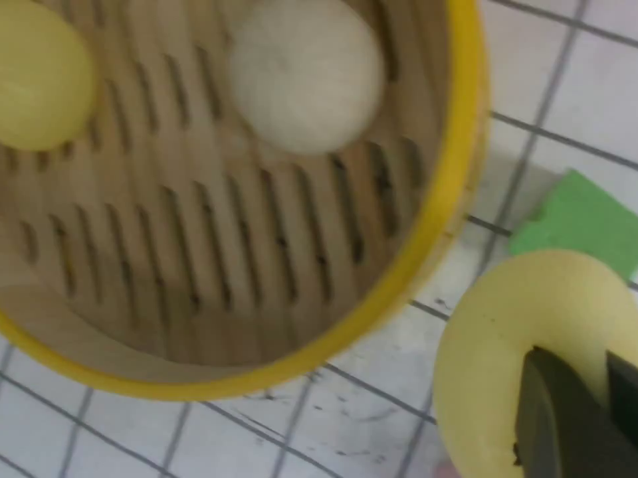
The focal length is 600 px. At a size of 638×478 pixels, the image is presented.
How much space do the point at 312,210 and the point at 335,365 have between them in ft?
0.22

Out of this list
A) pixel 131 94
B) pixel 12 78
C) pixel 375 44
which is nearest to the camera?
pixel 375 44

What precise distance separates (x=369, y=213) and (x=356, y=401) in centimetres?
8.2

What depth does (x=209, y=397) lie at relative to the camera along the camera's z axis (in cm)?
19.9

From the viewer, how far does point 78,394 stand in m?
0.29

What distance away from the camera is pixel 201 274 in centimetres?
24.1

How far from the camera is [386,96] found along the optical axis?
0.22 m

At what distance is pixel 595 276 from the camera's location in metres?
0.10

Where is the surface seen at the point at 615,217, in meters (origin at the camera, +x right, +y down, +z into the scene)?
(0.094, -0.007, 0.190)

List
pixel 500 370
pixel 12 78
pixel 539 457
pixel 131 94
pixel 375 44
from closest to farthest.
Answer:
pixel 539 457, pixel 500 370, pixel 375 44, pixel 12 78, pixel 131 94

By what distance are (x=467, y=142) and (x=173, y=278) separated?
132 mm

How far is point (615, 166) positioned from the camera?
221 mm

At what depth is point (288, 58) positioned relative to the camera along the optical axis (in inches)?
7.52

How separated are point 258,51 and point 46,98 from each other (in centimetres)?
8.6

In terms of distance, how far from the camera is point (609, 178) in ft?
0.73

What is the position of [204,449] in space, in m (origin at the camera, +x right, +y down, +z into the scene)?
(-0.051, 0.094, 0.269)

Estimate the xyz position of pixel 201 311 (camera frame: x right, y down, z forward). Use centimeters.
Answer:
(-4.7, 2.9, 24.2)

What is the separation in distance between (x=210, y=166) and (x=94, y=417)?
13.8 centimetres

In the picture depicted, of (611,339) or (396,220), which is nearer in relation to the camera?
(611,339)

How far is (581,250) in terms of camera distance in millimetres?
193

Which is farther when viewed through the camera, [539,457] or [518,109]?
[518,109]

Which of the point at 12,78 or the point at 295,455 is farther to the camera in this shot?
the point at 295,455
